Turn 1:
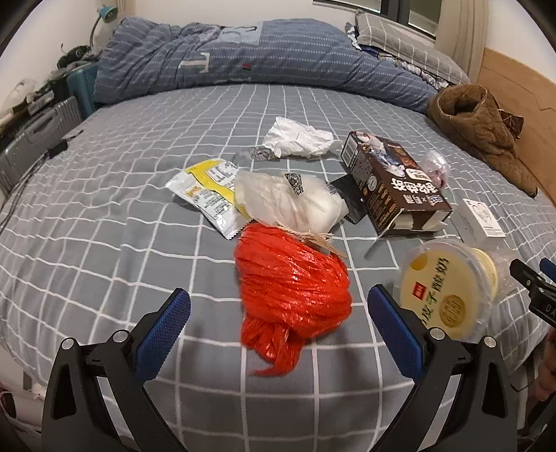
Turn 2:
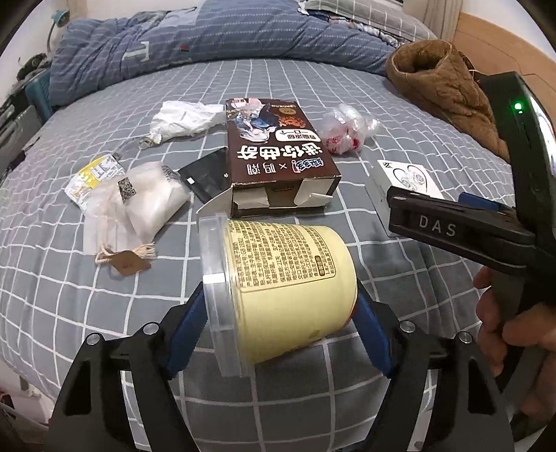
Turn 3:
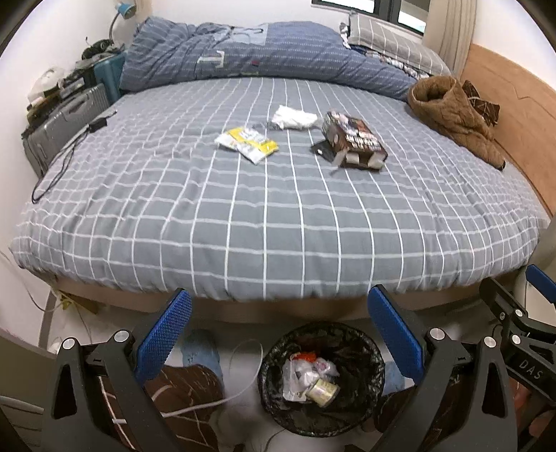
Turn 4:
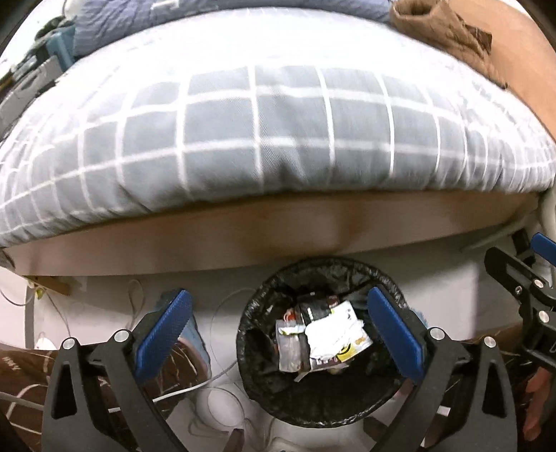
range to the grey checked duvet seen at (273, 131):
13cm.
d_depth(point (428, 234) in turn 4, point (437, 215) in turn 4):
8cm.
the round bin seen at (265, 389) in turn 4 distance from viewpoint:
27cm.
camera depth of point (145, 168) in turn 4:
12cm.
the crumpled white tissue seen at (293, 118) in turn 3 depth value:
46cm.
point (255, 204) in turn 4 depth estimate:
19cm.
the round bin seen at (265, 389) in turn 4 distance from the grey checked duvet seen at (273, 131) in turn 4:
34cm.
